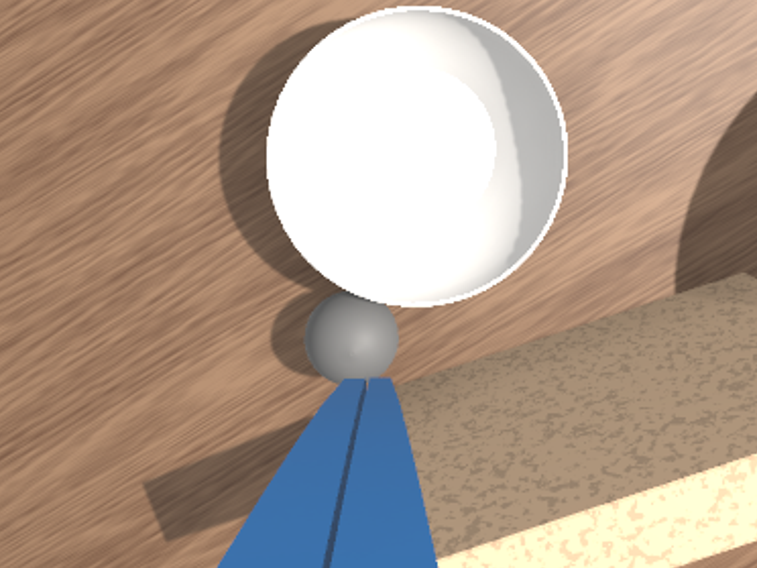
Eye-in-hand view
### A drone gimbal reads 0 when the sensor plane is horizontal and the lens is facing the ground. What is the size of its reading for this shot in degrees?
16°.

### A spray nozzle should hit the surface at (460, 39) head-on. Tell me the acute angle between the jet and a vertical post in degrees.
57°.

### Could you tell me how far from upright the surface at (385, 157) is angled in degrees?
90°.

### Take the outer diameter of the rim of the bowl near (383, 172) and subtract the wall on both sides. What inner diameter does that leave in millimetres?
115 mm.

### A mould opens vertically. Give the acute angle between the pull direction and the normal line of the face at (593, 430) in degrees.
90°.

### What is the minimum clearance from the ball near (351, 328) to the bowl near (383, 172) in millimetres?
7 mm.

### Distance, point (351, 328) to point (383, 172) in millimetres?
70 mm.

